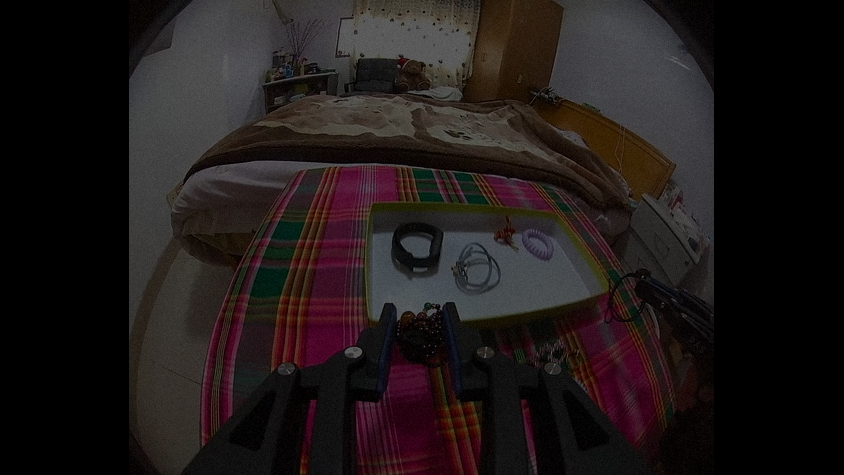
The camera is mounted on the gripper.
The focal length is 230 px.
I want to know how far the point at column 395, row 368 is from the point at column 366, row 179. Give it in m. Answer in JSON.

{"estimate_m": 0.29}

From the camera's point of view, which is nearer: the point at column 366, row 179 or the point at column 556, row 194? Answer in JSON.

{"estimate": "point at column 366, row 179"}

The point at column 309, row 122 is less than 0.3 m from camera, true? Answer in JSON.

{"estimate": false}

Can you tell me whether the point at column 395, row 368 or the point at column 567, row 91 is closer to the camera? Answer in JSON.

{"estimate": "point at column 395, row 368"}

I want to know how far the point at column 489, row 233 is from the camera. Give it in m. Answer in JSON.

{"estimate_m": 0.29}

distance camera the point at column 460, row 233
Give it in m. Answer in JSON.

{"estimate_m": 0.28}

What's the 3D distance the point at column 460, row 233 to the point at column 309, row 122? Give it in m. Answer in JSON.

{"estimate_m": 0.74}

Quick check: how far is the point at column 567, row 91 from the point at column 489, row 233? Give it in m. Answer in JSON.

{"estimate_m": 2.04}

